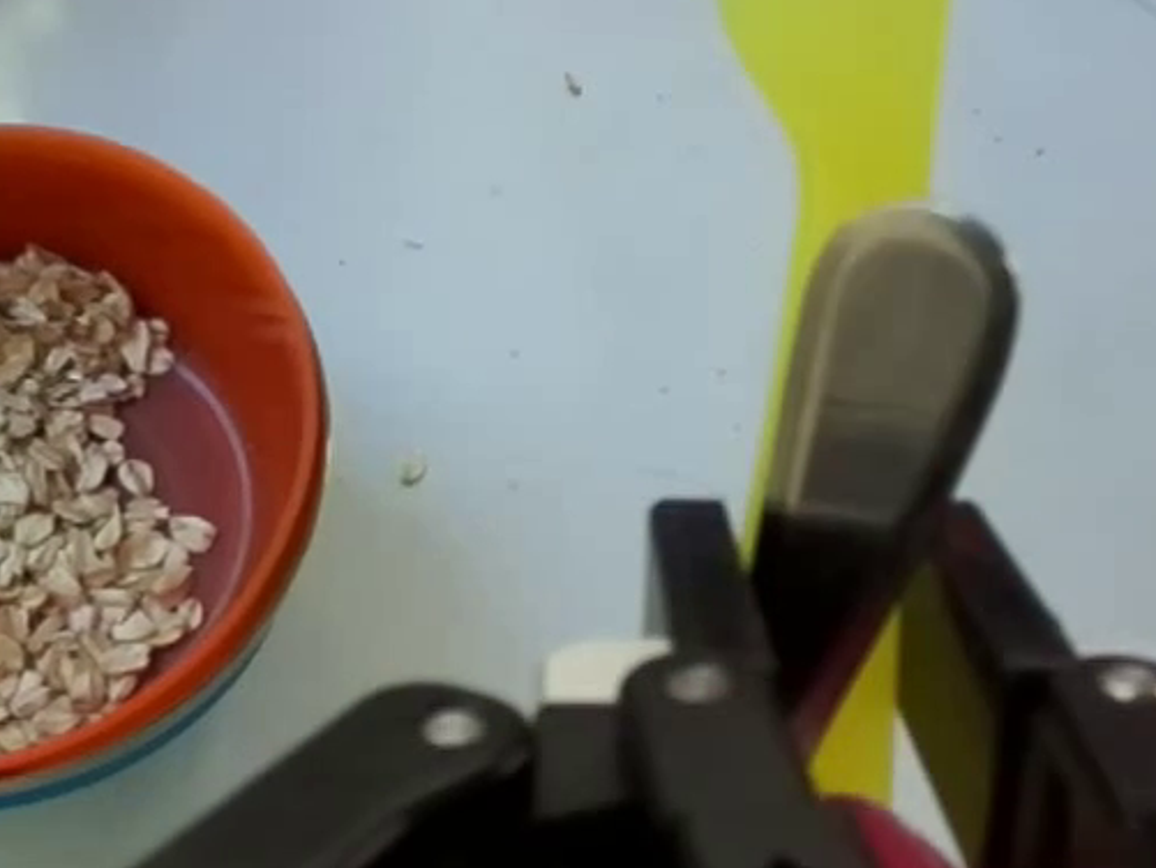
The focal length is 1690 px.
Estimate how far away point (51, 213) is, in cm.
32.6
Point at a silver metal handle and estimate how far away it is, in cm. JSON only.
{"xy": [910, 342], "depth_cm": 14.9}
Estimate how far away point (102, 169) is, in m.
0.312
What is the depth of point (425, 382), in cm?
40.2
